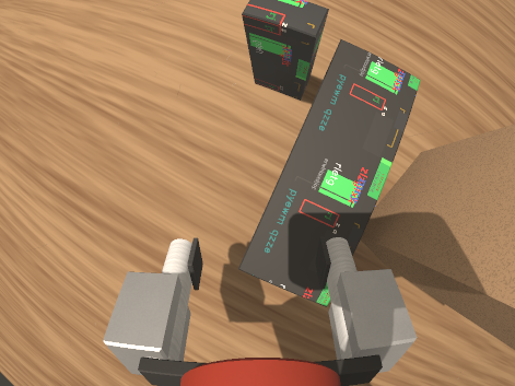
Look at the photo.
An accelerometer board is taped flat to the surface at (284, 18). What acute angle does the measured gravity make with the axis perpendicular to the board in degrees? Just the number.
1
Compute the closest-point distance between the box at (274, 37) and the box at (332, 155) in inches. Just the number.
0.4
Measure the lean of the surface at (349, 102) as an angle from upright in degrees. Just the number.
90
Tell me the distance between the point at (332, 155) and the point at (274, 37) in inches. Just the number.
3.0
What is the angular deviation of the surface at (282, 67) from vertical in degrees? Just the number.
0
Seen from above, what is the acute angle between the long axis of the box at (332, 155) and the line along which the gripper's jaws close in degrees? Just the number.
65
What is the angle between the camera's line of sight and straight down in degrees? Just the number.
4
